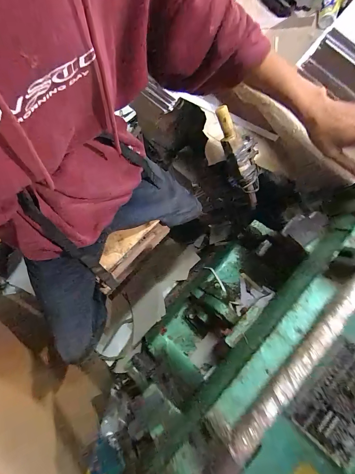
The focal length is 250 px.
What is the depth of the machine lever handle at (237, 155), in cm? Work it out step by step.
Edge pixels: (223, 104), (256, 204)
Physical size ≈ 30.8 cm
Apparent size = √((256 - 223)² + (204 - 104)²) = 105 px
Depth = focal length · physical size / apparent size = 250 · 30.8 / 105 = 73.3 cm
